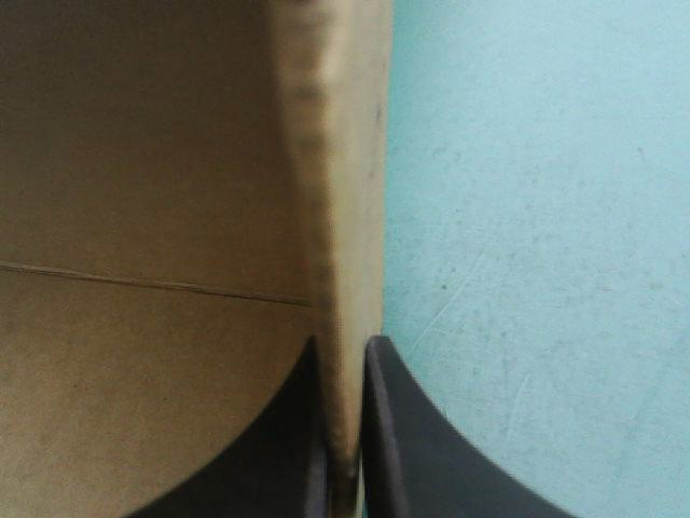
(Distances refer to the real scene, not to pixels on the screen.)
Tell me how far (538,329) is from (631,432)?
1.94 inches

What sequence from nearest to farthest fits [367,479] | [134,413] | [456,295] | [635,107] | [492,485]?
[492,485] → [367,479] → [134,413] → [456,295] → [635,107]

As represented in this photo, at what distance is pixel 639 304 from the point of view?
0.226 m

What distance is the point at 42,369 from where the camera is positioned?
211 mm

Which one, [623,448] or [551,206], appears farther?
[551,206]

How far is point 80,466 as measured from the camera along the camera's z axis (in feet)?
0.632

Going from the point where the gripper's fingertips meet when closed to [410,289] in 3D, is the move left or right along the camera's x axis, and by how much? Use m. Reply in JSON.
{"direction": "right", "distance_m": 0.029}

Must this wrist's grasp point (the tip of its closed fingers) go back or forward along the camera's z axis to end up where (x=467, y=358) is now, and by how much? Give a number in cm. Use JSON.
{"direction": "forward", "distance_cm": 10.1}

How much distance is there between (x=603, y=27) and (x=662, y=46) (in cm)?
3.2

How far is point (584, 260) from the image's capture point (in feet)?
0.778

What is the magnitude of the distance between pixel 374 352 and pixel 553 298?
5.85 inches

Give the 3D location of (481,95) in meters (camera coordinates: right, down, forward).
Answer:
(0.073, -0.074, 0.284)

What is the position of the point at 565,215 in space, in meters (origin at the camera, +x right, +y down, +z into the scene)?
(0.103, -0.009, 0.248)

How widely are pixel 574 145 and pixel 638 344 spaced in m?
0.100

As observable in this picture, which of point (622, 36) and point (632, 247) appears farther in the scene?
point (622, 36)

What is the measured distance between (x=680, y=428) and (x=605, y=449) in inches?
1.17

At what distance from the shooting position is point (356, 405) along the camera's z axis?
0.094m

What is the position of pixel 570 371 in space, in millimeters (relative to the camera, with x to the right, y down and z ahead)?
(92, 56, 217)

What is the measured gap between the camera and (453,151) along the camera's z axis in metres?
0.270

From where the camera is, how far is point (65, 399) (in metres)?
0.204

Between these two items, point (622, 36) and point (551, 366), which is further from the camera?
point (622, 36)

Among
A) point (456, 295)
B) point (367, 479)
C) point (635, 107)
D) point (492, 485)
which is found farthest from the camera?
point (635, 107)

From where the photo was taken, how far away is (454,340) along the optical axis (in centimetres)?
22.7

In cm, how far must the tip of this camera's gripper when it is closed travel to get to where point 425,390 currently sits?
10.7

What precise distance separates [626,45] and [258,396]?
0.853ft

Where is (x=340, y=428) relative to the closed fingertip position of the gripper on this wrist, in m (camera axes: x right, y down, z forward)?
(-0.002, 0.000, -0.033)

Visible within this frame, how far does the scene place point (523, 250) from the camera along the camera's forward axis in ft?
0.795
